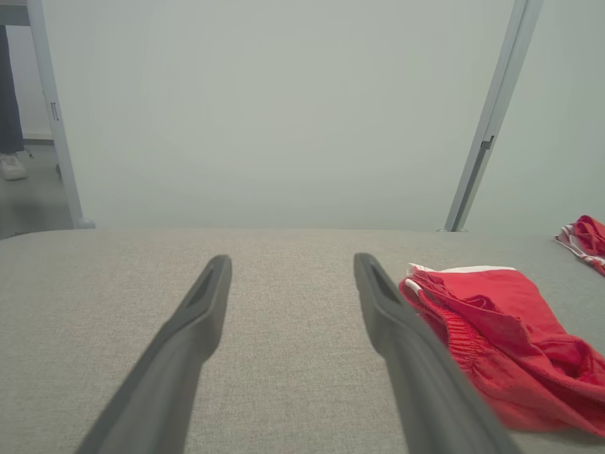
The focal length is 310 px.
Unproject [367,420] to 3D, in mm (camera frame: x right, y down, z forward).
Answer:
(46, 136, 210)

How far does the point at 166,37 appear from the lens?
0.600 m

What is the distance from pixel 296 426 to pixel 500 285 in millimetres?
245

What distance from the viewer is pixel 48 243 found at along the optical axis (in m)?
0.387

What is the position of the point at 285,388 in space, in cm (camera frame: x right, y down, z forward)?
(-1.3, 12.2, 22.5)

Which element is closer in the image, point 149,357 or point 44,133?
point 149,357

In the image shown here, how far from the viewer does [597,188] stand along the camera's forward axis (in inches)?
35.97

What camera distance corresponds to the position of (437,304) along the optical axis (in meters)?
0.255

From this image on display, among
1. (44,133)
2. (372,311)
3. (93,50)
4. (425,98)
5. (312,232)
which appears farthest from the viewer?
(44,133)

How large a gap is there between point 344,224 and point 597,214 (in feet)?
2.712

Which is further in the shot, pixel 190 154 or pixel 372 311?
pixel 190 154

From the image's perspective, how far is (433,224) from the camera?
0.885m

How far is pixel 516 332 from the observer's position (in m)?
0.201

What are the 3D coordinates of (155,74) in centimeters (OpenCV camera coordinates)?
(-29.8, -31.0, 62.9)

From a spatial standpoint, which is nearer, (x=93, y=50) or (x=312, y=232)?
(x=312, y=232)

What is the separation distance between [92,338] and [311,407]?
18.9 cm

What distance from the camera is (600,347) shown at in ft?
0.987

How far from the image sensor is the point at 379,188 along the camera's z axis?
2.664ft

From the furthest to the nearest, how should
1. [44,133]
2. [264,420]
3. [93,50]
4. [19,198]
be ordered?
1. [44,133]
2. [19,198]
3. [93,50]
4. [264,420]

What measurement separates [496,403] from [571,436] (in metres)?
0.075

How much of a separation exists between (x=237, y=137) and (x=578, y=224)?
684mm

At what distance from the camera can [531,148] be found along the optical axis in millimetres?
831

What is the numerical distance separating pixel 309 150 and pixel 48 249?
54.0 cm
